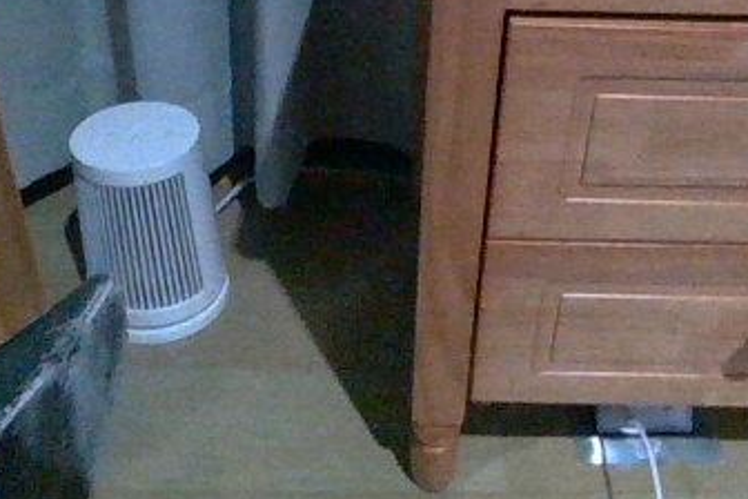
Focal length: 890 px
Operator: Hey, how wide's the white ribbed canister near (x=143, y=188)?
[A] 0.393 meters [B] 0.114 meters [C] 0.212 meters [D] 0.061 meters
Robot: [B]
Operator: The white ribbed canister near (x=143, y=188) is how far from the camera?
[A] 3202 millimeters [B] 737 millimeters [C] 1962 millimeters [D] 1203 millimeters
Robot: [B]
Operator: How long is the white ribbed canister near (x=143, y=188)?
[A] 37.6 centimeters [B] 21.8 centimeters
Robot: [B]
